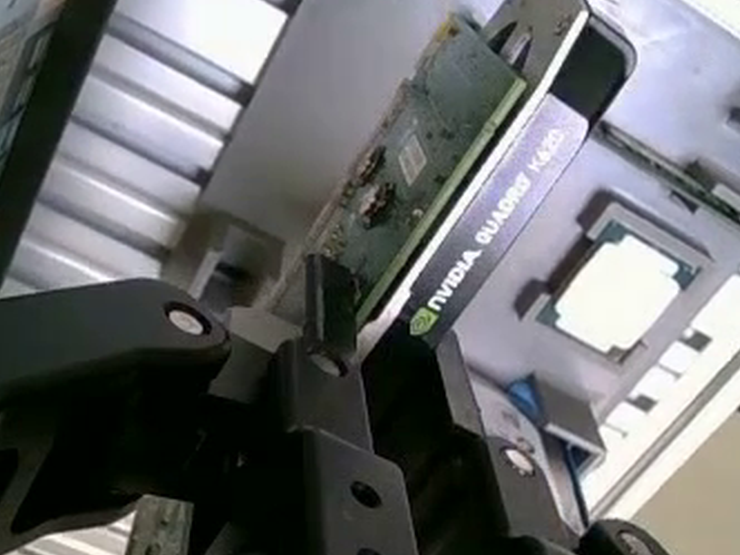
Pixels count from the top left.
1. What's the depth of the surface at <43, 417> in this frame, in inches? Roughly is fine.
Looks like 3 inches.
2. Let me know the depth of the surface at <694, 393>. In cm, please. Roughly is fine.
Maybe 43 centimeters.
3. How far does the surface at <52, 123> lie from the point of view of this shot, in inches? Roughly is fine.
Maybe 13 inches.
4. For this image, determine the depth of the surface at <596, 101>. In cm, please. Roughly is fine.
I'd say 13 centimeters.
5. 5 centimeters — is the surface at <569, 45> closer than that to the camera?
nope
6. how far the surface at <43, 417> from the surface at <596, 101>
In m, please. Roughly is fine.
It comes to 0.09 meters.
